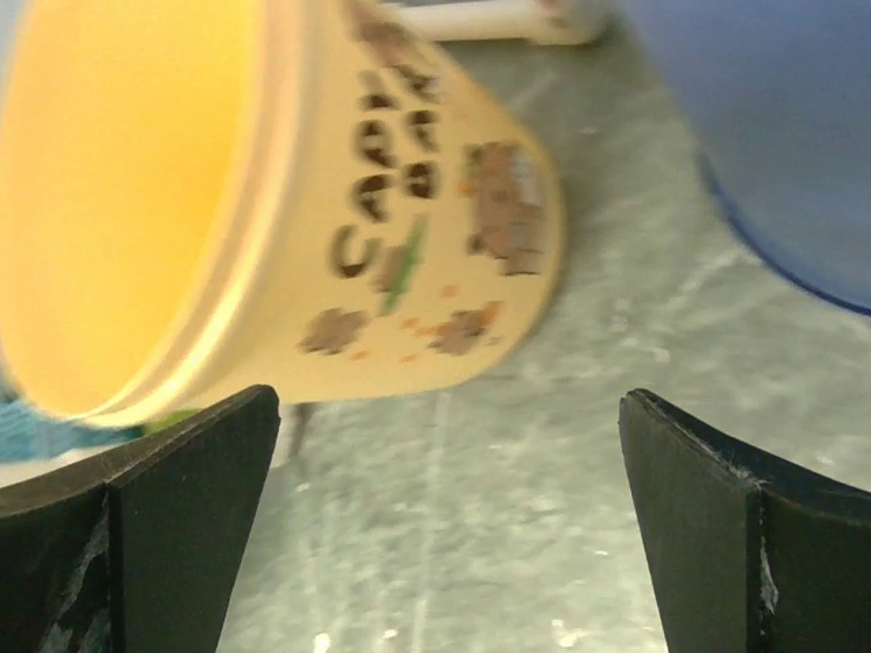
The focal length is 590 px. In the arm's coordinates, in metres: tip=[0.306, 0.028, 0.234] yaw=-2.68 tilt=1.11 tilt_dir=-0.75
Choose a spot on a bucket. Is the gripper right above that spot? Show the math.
Bucket: pixel (275, 211)
Going straight down, the gripper lands at: (698, 398)
Offset right in the image ≈ -0.064 m
Offset up in the image ≈ 0.058 m
Image right, in the arm's axes = (cos(yaw), sin(yaw)) = (cos(-2.68), sin(-2.68)) = (-0.895, -0.445)
Image up, in the arm's axes = (-sin(yaw), cos(yaw)) = (0.445, -0.895)
Move = offset right × image right + offset up × image up = -0.064 × (-0.895, -0.445) + 0.058 × (0.445, -0.895) = (0.083, -0.023) m
Target = tip + move = (0.306, 0.028) + (0.083, -0.023) = (0.389, 0.005) m
Distance to move = √(0.083² + (-0.023)²) = 0.086 m
Lined up (within 0.02 m)? 0.086 ≥ 0.02, so no
